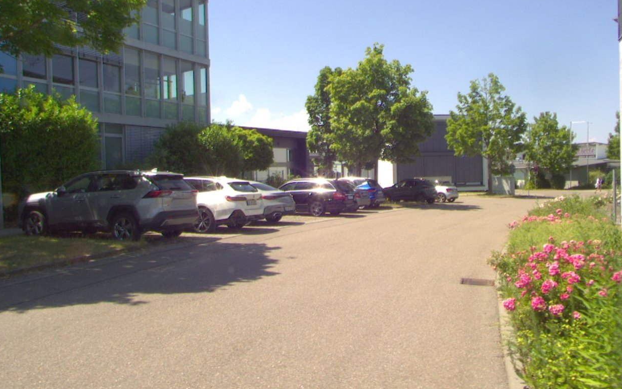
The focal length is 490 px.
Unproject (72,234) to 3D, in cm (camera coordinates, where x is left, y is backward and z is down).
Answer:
(639, -1356, 101)

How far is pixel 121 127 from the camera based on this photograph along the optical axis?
23575mm

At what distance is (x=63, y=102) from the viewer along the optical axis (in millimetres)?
16919

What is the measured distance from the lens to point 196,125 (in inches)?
1071

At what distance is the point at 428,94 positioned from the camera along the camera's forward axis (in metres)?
26.4

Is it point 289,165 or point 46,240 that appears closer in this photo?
point 46,240

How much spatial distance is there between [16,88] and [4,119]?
5490 mm

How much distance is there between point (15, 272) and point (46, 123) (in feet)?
29.7

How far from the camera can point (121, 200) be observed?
11269 mm

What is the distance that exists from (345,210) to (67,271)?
1277 cm

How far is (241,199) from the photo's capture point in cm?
1360

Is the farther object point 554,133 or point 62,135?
point 554,133

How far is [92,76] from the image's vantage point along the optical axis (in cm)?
2488

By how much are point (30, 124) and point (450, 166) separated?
4403 centimetres

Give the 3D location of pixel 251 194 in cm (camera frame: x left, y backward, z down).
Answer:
(167, -1395, 0)

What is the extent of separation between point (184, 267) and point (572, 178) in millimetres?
60884

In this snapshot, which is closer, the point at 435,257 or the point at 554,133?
the point at 435,257

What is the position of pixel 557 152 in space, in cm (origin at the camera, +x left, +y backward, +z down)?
(-3160, -6203, -518)

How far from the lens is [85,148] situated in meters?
16.4

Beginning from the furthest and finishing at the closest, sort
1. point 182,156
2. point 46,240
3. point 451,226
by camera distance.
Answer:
1. point 182,156
2. point 451,226
3. point 46,240

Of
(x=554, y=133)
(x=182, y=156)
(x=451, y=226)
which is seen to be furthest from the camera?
(x=554, y=133)

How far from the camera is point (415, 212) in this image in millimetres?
24181

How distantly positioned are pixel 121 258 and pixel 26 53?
203 inches
